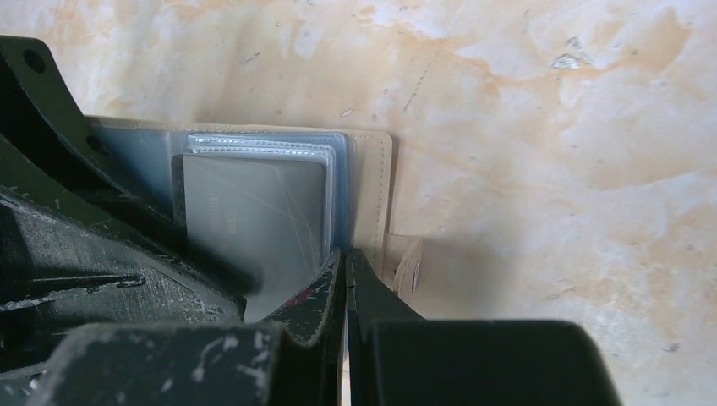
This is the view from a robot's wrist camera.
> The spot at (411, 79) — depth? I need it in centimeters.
15.0 centimeters
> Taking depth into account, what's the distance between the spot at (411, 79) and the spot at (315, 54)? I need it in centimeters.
4.8 centimeters
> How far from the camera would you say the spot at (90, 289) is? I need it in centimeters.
11.5 centimeters
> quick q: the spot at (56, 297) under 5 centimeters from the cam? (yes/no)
no
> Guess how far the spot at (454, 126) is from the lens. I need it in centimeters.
14.3 centimeters
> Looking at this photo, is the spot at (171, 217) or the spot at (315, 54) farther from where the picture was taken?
the spot at (315, 54)
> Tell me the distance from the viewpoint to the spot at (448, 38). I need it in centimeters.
14.5 centimeters
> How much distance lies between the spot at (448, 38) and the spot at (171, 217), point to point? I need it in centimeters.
13.1 centimeters
